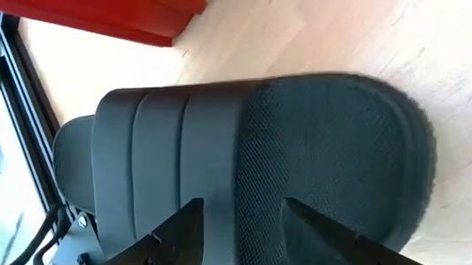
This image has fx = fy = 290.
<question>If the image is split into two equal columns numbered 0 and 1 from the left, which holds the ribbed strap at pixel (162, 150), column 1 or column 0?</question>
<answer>Column 0</answer>
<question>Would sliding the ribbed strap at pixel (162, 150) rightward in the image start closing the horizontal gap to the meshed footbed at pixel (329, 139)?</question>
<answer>Yes</answer>
